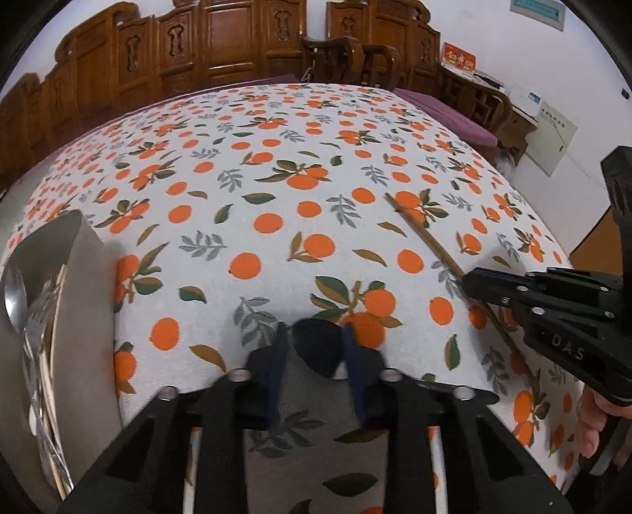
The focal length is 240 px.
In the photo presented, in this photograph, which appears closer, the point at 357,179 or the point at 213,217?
the point at 213,217

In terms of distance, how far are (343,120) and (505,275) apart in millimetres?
299

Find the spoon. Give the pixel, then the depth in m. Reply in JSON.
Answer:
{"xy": [318, 348], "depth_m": 0.116}

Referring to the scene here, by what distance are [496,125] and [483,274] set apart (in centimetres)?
117.7

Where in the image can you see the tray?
[85,301]

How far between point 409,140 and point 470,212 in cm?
15.1

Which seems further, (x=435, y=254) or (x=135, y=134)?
(x=135, y=134)

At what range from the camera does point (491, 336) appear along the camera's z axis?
0.137m

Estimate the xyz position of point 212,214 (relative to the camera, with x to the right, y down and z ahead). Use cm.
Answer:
(-8.2, -4.3, 17.7)

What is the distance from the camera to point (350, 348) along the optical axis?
3.86 inches

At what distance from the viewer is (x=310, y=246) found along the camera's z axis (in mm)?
166

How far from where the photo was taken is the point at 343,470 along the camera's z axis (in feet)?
0.296

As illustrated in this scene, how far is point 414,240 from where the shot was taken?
0.180 m

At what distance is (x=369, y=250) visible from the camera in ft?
0.556

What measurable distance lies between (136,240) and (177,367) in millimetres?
112

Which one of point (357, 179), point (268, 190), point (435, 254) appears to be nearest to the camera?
point (435, 254)

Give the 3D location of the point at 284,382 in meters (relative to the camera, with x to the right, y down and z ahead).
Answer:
(-0.016, 0.058, 0.116)

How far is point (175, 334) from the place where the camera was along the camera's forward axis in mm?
122

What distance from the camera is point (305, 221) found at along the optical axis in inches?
7.06
